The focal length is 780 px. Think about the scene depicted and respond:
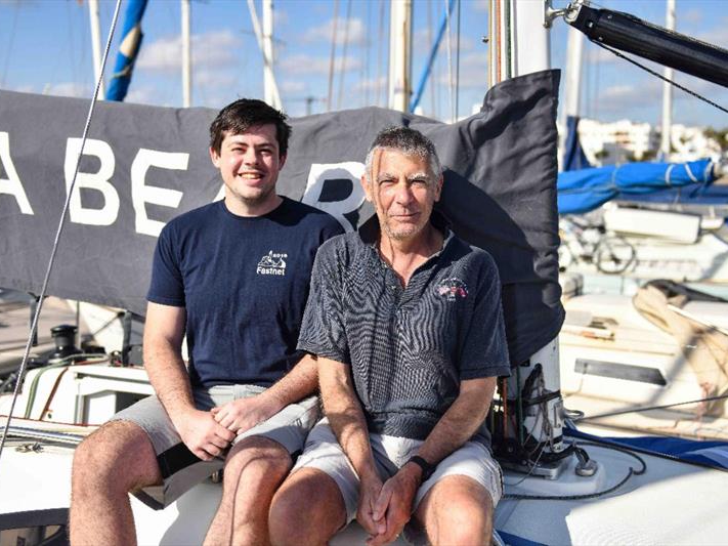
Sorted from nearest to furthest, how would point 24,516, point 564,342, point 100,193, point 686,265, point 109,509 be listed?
point 109,509, point 24,516, point 100,193, point 564,342, point 686,265

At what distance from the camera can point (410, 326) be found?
2348mm

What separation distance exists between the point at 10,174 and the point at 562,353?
5120 mm

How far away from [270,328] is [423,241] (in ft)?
1.96

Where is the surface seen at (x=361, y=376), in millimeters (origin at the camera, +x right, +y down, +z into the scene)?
(-6, 318, 2401)

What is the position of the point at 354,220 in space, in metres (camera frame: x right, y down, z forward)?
(-0.04, -0.20, 3.01)

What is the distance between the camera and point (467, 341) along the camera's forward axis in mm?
2372

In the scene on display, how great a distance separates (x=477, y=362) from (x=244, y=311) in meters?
0.80

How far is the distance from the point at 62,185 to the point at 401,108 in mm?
3293

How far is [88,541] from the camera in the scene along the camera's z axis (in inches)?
80.9

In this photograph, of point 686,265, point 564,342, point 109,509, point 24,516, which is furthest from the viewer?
point 686,265

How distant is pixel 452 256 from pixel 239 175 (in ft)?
2.67

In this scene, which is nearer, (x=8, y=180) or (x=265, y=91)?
(x=8, y=180)

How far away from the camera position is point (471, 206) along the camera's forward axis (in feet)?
9.17

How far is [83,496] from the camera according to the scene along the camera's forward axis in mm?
2115

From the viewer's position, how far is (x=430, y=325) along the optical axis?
91.8 inches

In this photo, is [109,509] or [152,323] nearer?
[109,509]

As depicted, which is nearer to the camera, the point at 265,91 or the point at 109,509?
the point at 109,509

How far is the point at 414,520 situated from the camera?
2.14 m

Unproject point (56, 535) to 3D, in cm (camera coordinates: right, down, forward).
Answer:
(-99, 85, 251)

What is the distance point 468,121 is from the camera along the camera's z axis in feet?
9.33

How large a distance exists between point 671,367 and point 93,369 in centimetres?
496

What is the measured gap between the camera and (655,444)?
3348mm
